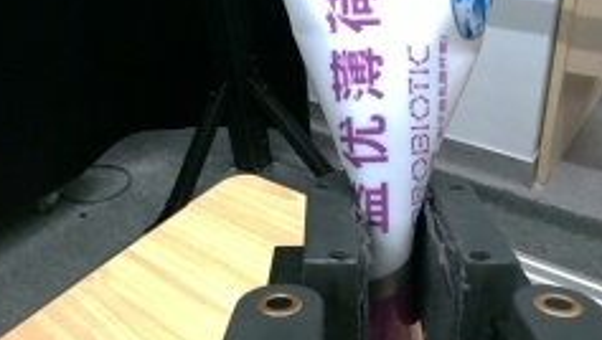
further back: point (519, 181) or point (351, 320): Point (519, 181).
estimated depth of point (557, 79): 126.0 cm.
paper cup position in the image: Not in view.
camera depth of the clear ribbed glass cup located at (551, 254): Clear ribbed glass cup not found.
